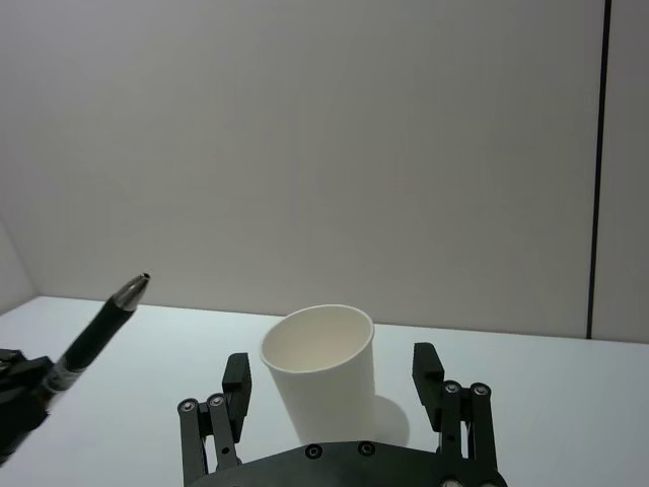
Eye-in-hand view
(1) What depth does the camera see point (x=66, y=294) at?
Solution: ~78.7cm.
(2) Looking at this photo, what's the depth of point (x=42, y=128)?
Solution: ~59.8cm.
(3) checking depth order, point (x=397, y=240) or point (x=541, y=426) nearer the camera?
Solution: Point (x=541, y=426).
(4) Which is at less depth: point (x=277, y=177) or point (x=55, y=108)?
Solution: Point (x=277, y=177).
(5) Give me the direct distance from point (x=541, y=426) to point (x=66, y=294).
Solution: ~83.0cm.
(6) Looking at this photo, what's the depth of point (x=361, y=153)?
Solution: ~42.4cm.
